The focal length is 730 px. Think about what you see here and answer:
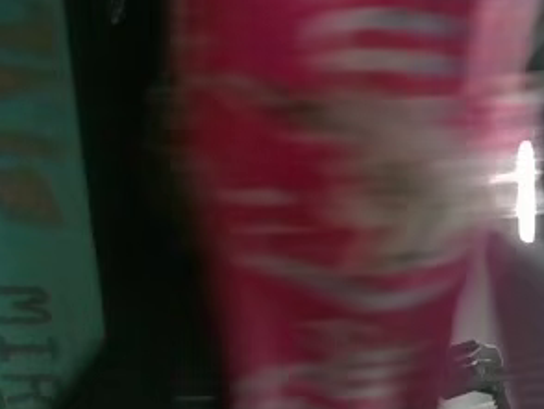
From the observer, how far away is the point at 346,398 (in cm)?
8.3

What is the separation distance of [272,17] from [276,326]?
0.105 feet

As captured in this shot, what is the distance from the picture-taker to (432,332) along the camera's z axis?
0.080 m

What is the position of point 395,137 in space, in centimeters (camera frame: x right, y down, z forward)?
(1.1, -0.6, 6.6)

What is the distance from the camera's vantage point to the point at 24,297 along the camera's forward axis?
93mm

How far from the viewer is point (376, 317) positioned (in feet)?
0.253

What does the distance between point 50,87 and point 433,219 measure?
0.042 metres

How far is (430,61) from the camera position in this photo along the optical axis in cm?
6.4

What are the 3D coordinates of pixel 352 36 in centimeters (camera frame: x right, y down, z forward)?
(0.7, -1.5, 6.2)

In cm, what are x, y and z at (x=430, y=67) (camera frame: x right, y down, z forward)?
(1.4, -1.2, 6.5)

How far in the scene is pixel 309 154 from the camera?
0.067 meters

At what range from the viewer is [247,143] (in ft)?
0.220

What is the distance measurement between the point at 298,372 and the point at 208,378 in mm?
11

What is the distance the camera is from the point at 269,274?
0.240 feet

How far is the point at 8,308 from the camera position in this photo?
0.308 feet

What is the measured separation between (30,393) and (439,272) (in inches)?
2.37
